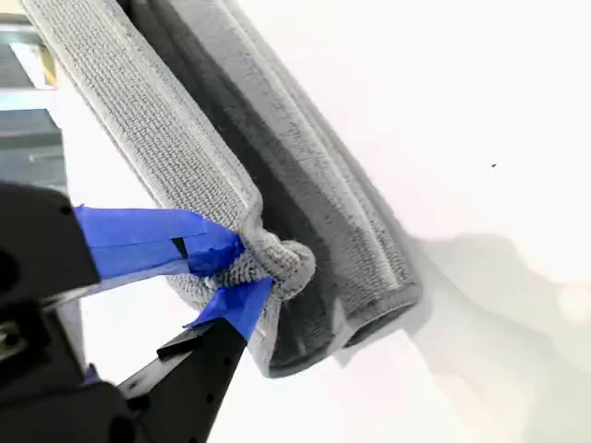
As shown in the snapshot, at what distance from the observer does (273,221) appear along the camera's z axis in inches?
7.35

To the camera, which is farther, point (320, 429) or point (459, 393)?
point (320, 429)

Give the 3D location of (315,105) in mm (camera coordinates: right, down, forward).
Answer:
(7, -51, 185)

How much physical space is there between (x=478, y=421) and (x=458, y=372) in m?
0.019

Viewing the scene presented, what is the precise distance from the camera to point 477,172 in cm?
13.8

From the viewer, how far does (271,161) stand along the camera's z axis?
0.186 metres

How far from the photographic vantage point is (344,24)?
16.9 cm

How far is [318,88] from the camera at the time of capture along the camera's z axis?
184 millimetres

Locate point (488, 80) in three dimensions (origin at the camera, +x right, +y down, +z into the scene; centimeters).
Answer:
(6.0, -4.4, 13.3)

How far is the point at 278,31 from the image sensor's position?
0.196 meters

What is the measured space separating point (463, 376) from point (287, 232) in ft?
0.290

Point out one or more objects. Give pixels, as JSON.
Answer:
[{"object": "towel", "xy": [166, 139]}]

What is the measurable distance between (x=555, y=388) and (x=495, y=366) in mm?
19

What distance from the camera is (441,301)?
15.5 cm

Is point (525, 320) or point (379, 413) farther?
point (379, 413)

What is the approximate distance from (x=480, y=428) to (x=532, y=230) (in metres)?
0.078

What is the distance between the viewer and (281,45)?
195 mm

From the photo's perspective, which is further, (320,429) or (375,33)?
(320,429)
